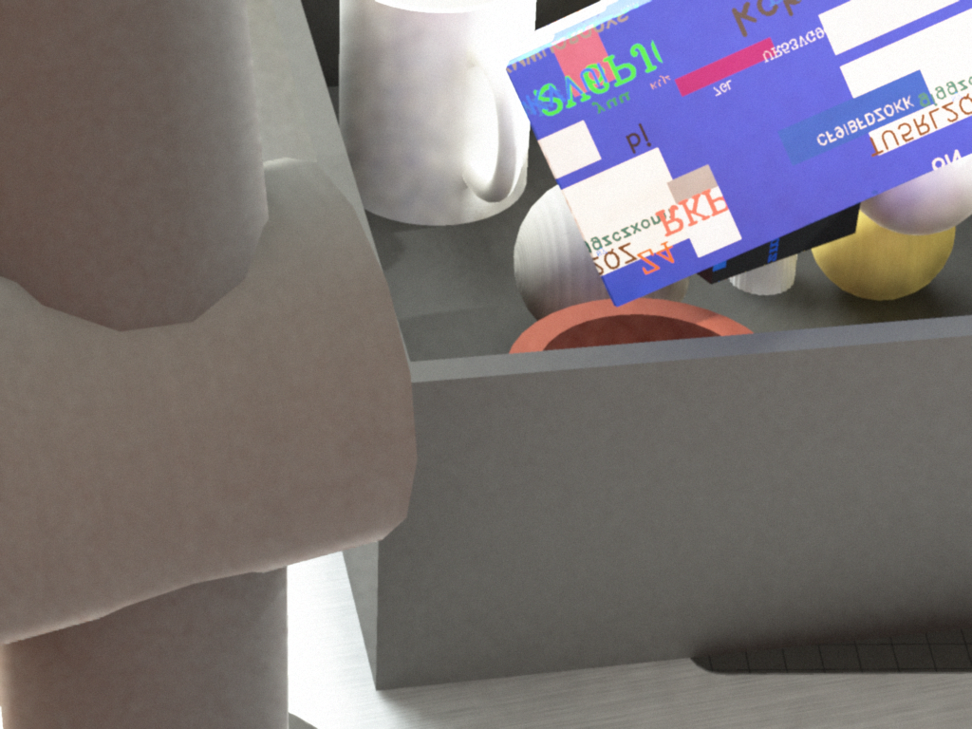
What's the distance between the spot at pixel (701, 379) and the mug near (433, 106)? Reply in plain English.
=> Straight-line distance, the spot at pixel (701, 379) to the mug near (433, 106): 27.8 centimetres.
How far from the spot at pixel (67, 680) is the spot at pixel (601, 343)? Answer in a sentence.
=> The spot at pixel (601, 343) and the spot at pixel (67, 680) are 32.8 centimetres apart.
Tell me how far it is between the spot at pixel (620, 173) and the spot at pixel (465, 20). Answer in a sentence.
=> Measured in 3D, the distance from the spot at pixel (620, 173) to the spot at pixel (465, 20) is 20.0 centimetres.
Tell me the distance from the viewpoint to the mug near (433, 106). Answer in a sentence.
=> The camera is separated from the mug near (433, 106) by 105.6 centimetres.
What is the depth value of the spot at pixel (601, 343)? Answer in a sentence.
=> The photo places the spot at pixel (601, 343) at a depth of 95.6 centimetres.
